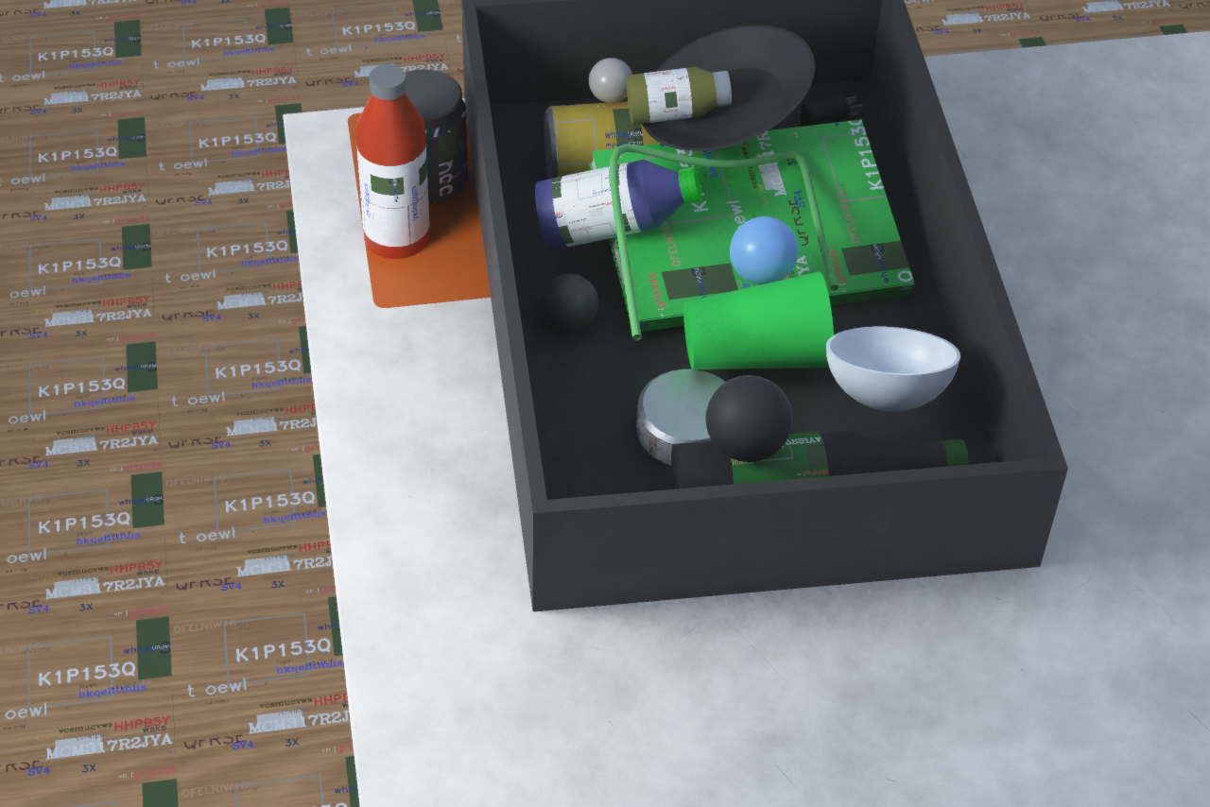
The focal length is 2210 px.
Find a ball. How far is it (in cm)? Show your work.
Location: (749, 419)
Opposite edges: (749, 375), (749, 461)
Size in the image = 461 - 375 = 86 px
Actual size ~ 6.5 cm
Distance = focal length * actual size / size in the image = 2210 * 6.5 / 86 = 167.0 cm
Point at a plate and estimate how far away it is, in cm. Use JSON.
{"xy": [755, 81], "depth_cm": 196.2}
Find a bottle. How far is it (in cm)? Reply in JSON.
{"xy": [591, 202], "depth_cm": 185.4}
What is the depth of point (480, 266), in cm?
194.1
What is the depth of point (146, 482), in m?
2.856
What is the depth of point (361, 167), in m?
1.882
